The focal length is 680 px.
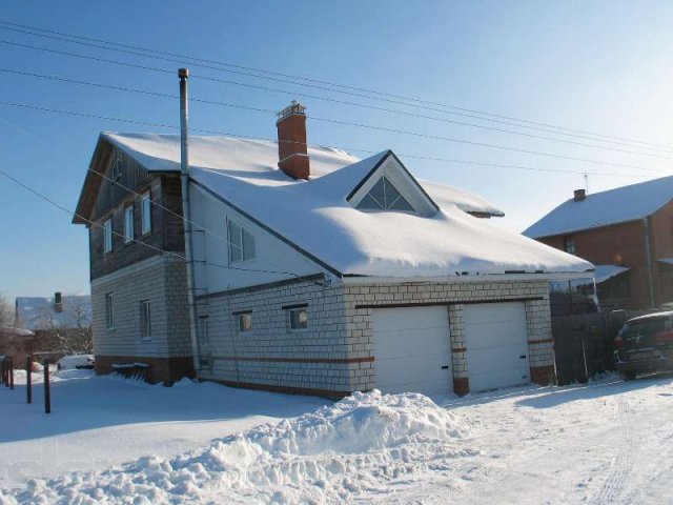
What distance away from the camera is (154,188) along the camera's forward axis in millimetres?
19219

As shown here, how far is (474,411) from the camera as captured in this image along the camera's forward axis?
11.8 meters

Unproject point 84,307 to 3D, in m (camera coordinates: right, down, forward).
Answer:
(-27.21, 5.97, 73.38)

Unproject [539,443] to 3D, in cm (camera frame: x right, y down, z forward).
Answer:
(265, 249, 885)

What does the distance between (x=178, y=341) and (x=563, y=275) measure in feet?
33.4

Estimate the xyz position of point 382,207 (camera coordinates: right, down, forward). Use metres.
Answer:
(1.09, -1.07, 16.25)

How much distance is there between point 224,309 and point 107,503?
1066cm

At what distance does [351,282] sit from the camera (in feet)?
39.1

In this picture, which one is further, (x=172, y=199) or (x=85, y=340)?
(x=85, y=340)

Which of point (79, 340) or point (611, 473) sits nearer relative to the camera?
point (611, 473)

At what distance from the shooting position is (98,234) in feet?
83.1

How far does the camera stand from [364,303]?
1270 cm

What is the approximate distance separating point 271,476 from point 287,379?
6.87 m

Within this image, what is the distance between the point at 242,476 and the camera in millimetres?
7227

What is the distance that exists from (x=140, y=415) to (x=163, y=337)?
717 centimetres

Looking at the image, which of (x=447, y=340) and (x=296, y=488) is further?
(x=447, y=340)

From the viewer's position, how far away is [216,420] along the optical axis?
10867mm

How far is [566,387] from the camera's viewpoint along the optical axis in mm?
15109

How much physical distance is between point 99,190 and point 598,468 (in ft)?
70.5

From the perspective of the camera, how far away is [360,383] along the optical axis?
12.5m

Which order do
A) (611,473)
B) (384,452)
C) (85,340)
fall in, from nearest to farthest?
(611,473), (384,452), (85,340)

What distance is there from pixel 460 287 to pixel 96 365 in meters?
17.1

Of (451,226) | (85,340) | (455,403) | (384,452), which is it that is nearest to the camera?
(384,452)
